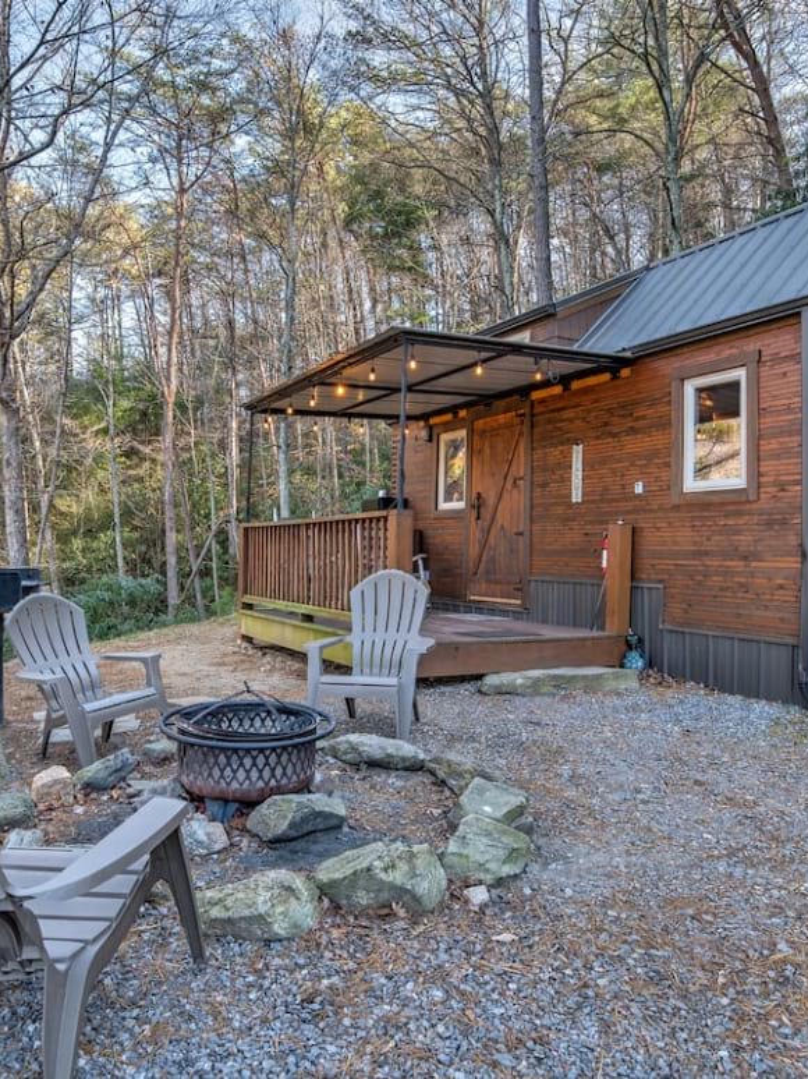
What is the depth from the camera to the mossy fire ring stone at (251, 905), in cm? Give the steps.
Edges: (198, 917), (319, 897)
Physical size across the view ≈ 36.3 cm
Apparent size = sqrt((319 - 198)^2 + (917 - 897)^2) = 123 px
Focal length ≈ 790 px
Distance from the camera = focal length * physical size / apparent size = 790 * 36.3 / 123 = 233.1 cm
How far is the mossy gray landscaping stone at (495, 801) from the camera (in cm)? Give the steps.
Edges: (457, 800), (528, 804)
Physical size across the view ≈ 28.6 cm
Apparent size = sqrt((528 - 457)^2 + (804 - 800)^2) = 71 px
Distance from the camera = focal length * physical size / apparent size = 790 * 28.6 / 71 = 318.2 cm
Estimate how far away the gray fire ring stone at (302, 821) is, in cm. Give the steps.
Edges: (246, 825), (346, 807)
Physical size across the view ≈ 37.7 cm
Apparent size = sqrt((346 - 246)^2 + (825 - 807)^2) = 102 px
Distance from the camera = focal length * physical size / apparent size = 790 * 37.7 / 102 = 292.0 cm
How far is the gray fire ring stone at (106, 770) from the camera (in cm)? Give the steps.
Edges: (79, 788), (136, 756)
Physical size across the view ≈ 28.5 cm
Apparent size = sqrt((136 - 79)^2 + (788 - 756)^2) = 65 px
Distance from the camera = focal length * physical size / apparent size = 790 * 28.5 / 65 = 346.4 cm
